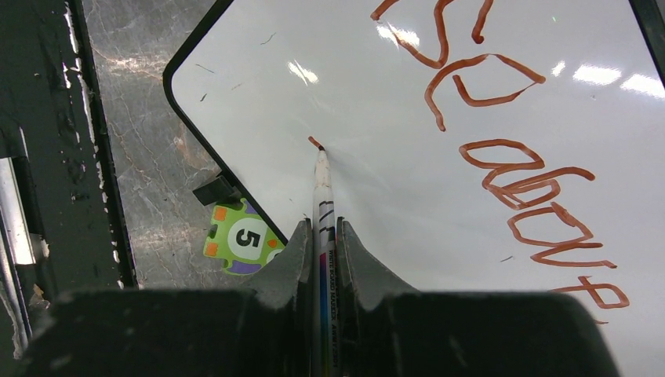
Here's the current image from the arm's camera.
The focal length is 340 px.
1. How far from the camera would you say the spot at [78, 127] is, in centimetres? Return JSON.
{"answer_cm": 21.8}
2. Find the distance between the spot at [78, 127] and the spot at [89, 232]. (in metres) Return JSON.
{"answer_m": 0.070}
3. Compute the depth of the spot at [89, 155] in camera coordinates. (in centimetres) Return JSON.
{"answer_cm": 22.2}
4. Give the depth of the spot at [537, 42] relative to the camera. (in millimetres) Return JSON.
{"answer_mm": 127}
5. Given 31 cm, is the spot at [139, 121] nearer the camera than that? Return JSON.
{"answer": true}
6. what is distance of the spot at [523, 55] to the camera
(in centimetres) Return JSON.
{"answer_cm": 13.1}
